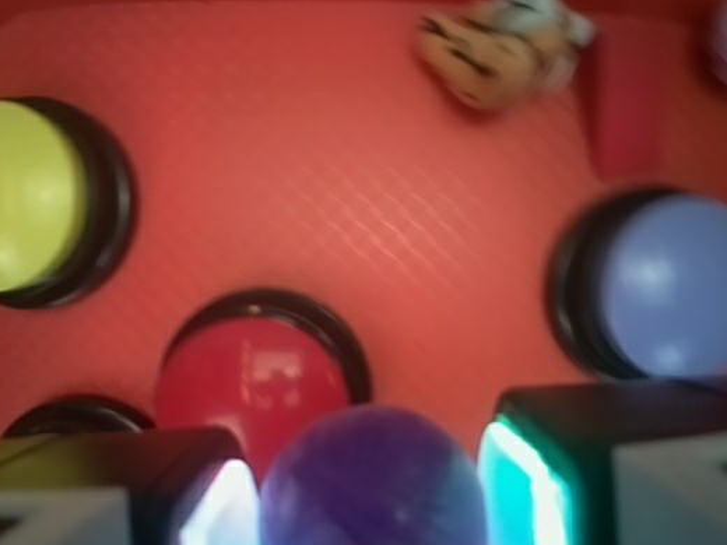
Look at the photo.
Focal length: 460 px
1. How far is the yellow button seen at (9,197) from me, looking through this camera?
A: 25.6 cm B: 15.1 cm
B
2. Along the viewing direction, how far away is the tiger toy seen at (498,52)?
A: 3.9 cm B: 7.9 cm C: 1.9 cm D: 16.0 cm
D
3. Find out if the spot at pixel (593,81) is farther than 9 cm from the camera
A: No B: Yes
B
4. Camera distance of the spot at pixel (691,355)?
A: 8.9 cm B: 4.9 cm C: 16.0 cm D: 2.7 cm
C
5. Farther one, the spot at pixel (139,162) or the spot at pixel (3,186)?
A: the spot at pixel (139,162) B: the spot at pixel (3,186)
A
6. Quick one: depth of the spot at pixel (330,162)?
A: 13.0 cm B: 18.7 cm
B
